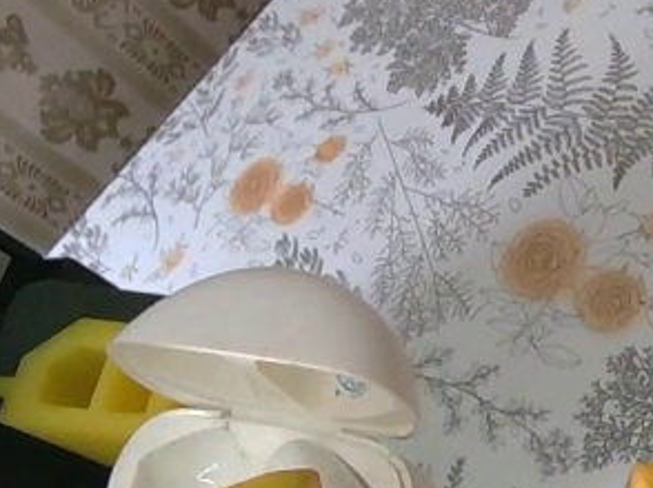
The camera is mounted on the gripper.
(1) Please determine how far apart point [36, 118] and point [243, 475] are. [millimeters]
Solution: 617 mm
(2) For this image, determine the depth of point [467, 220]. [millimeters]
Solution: 416 mm
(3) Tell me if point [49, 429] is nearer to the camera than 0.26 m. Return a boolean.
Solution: True
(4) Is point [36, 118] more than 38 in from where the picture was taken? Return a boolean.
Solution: False
